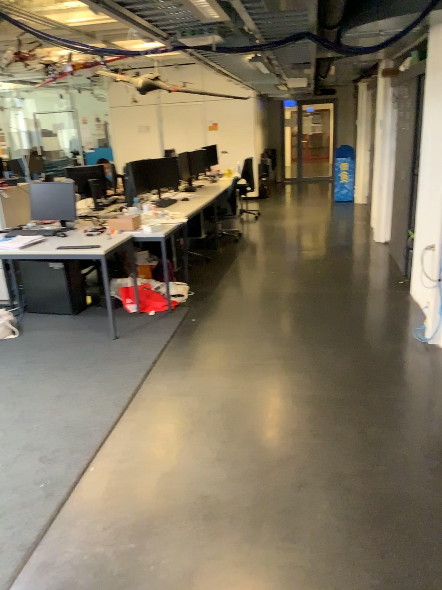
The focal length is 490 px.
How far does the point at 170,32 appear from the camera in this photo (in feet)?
10.6

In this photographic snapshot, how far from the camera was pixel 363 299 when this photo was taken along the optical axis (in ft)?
14.5

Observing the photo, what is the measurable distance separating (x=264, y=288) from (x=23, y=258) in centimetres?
224

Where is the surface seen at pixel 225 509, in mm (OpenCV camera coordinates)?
(24, 947, 2105)

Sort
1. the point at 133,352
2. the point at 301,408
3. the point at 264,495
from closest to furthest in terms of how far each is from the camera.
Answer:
1. the point at 264,495
2. the point at 301,408
3. the point at 133,352

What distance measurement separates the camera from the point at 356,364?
10.7 ft

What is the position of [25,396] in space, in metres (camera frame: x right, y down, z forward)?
(-1.23, 0.68, 3.10)

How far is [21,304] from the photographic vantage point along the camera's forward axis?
452 cm

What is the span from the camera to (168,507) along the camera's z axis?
2.14m

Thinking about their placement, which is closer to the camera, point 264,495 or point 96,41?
point 264,495

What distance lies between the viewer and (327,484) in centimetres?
221

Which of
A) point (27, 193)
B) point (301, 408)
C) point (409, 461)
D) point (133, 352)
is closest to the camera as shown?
point (409, 461)

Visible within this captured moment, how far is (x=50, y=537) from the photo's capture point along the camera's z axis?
201cm

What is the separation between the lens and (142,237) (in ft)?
13.8

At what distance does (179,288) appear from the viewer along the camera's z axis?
15.6ft

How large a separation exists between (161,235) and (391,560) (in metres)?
3.12

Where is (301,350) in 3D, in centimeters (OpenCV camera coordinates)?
(58, 44, 351)

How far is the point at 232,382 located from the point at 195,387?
24cm

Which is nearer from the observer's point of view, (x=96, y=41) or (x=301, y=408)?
(x=301, y=408)

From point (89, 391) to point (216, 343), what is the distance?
1028 mm

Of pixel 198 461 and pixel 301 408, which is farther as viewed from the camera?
pixel 301 408

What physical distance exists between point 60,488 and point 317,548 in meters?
1.19

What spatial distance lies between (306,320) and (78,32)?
2963 mm
